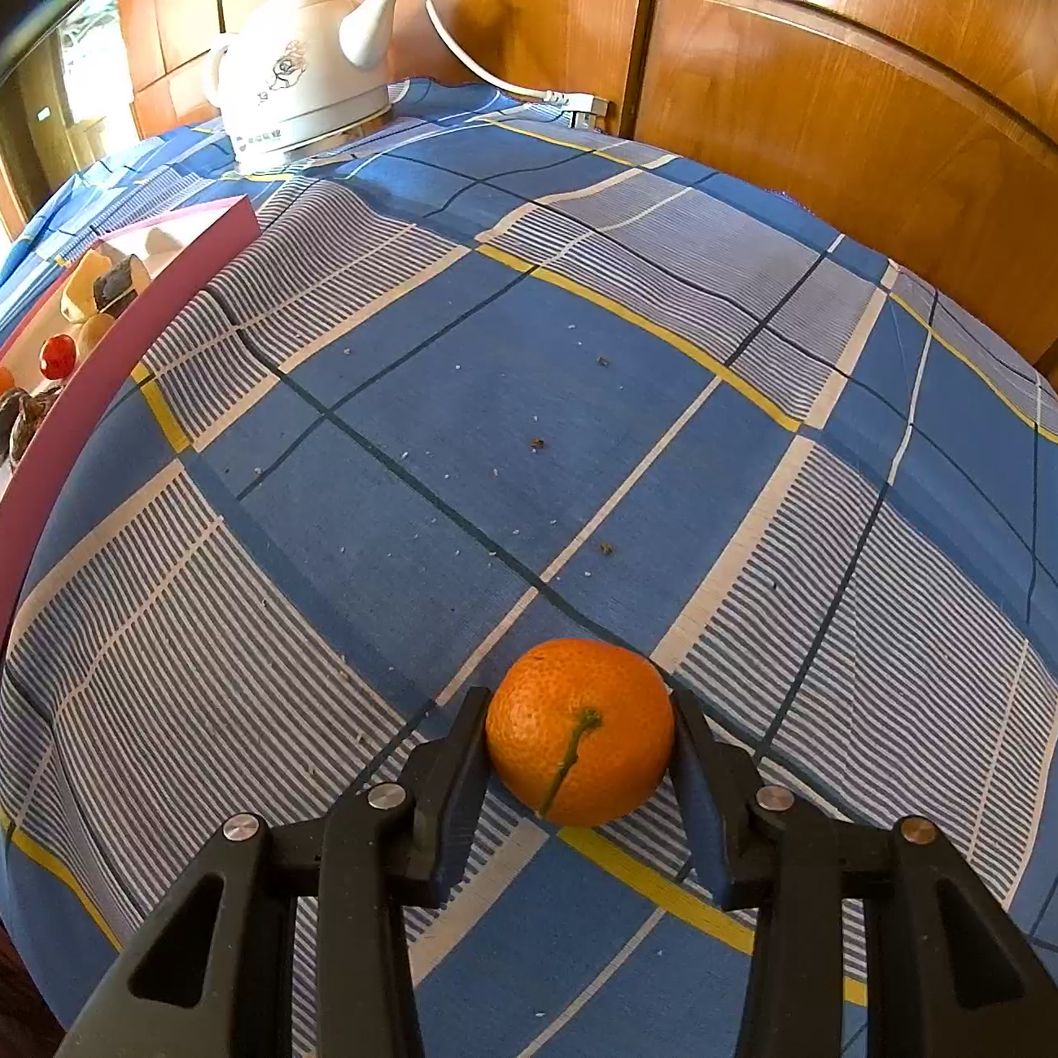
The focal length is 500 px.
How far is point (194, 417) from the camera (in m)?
0.145
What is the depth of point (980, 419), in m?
0.192
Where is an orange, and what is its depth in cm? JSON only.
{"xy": [579, 721], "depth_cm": 9.2}
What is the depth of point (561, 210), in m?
0.214
